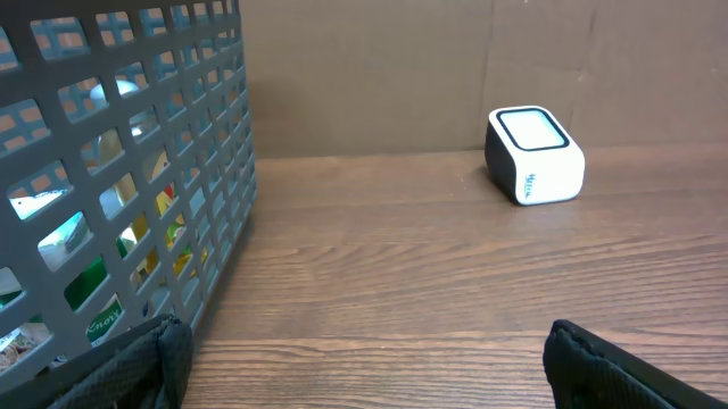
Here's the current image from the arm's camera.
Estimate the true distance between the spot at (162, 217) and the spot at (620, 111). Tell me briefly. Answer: Roughly 0.661 meters in a straight line.
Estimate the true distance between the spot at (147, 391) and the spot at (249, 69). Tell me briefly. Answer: Roughly 0.561 meters in a straight line.
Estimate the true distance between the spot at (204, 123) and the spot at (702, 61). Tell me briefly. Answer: Roughly 0.693 meters in a straight line.
